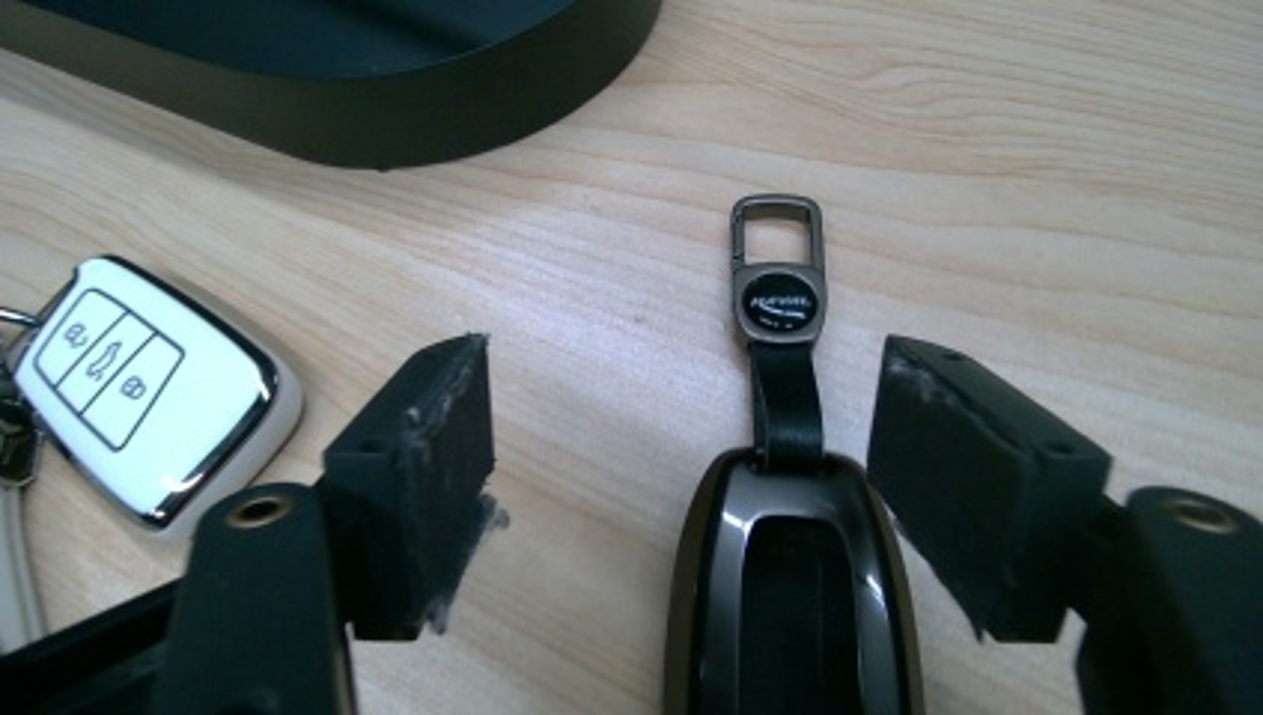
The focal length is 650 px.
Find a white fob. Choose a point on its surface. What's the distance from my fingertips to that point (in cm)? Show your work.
Where the fingertips would meet: pixel (681, 407), depth ≈ 11.2 cm
White fob: pixel (165, 397), depth ≈ 12.9 cm
Ahead = object depth - fingertip depth = 12.9 - 11.2 = 1.7 cm
Right of the fingertips ≈ -10.2 cm
Down from the fingertips ≈ 0.0 cm
Total distance = √(ahead² + right² + down²) = √(1.7² + (-10.2)² + 0.0²) = 10.3 cm
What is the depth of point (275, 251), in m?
0.164
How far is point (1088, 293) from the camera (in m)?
0.146
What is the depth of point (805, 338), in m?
0.137
